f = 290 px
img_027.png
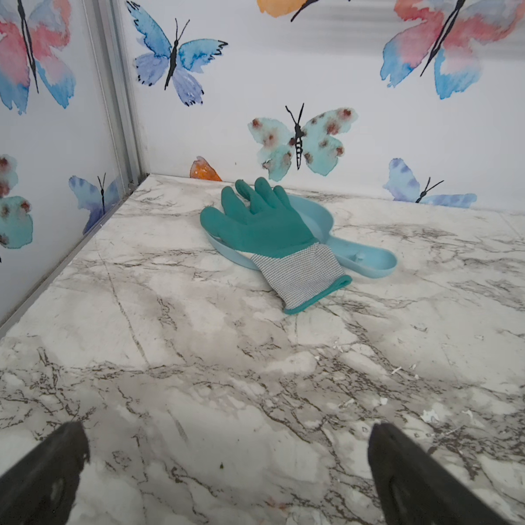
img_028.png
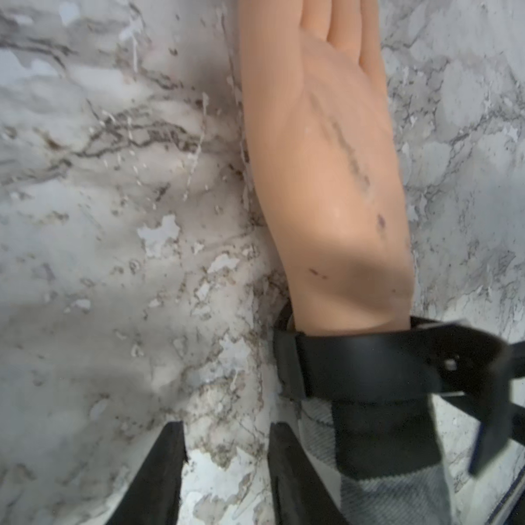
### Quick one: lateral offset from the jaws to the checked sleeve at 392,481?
Right 54 mm.

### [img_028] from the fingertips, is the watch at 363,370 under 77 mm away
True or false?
True.

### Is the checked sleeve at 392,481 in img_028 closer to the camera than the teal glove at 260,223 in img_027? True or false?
True.

